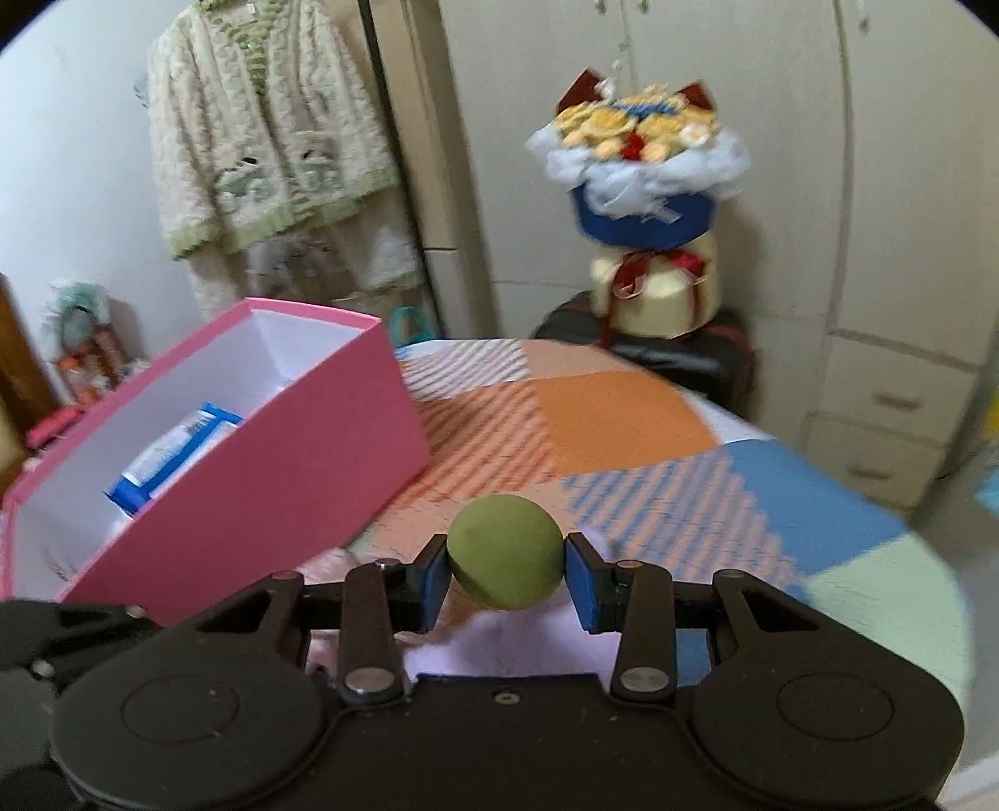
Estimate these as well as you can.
Q1. If the picture loses rows of pixels from its top, does the green soft ball at x=504, y=544 outlast the cardigan at x=268, y=139?
A1. yes

Q2. If you numbered the cardigan at x=268, y=139 and the green soft ball at x=504, y=544 from left to right, which would get number 1: the cardigan at x=268, y=139 or the green soft ball at x=504, y=544?
A2. the cardigan

Q3. Reading the image from its top edge downward, does the cardigan at x=268, y=139 come after the green soft ball at x=504, y=544?
A3. no

Q4. If this photo were rotated a quarter turn anticlockwise, which part would the pink box at x=331, y=440 end up in, bottom or top?
A4. bottom

Q5. If the green soft ball at x=504, y=544 and the cardigan at x=268, y=139 were swept leftward together in the camera's view, which of the green soft ball at x=504, y=544 or the cardigan at x=268, y=139 would be at the back, liable to be bumped from behind?
A5. the green soft ball

Q6. Someone ordered these by distance from the lens, farthest first: the cardigan at x=268, y=139, then the green soft ball at x=504, y=544. Is that correct or wrong?
A6. correct

